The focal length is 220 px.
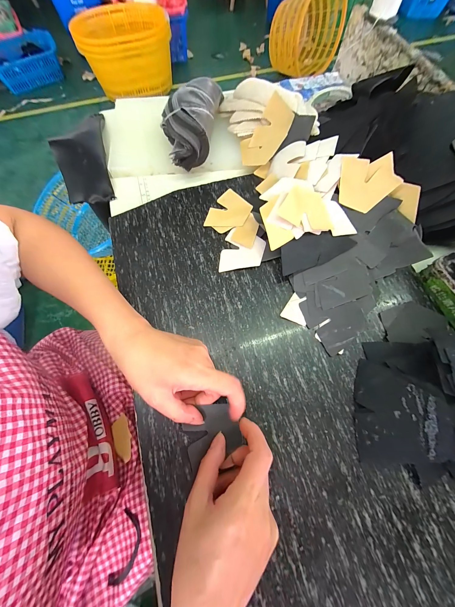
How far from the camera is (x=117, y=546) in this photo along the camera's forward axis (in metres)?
0.289

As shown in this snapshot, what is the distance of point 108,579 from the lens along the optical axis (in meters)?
0.278

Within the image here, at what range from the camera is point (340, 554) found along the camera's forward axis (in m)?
0.196

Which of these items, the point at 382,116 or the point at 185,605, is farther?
the point at 382,116

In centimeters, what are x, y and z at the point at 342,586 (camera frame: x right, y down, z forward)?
(10.0, 24.6, 18.9)

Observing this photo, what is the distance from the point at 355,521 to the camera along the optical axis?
0.205 metres

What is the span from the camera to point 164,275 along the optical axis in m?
0.300

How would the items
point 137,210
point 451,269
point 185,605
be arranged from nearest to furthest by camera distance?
point 185,605
point 451,269
point 137,210

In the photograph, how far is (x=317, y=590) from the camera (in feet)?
0.616

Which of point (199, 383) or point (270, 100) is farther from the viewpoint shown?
point (270, 100)

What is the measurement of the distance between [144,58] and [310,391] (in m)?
2.198

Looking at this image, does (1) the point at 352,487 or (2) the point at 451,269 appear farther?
(2) the point at 451,269

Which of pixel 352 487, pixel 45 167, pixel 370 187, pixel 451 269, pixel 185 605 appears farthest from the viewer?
pixel 45 167

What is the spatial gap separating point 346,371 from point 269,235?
0.630 feet

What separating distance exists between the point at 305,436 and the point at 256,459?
84 millimetres

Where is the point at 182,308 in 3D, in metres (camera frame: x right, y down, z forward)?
(-0.058, 0.007, 0.283)

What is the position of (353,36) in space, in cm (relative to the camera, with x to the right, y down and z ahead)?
(25.3, -53.8, 43.7)

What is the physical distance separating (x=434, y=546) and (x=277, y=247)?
332mm

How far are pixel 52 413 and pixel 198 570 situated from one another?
188 mm

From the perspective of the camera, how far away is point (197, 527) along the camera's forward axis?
6.38 inches

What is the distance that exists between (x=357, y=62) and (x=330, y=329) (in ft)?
1.888

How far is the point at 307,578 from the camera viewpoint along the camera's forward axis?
191 mm

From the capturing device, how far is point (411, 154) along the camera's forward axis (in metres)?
0.300
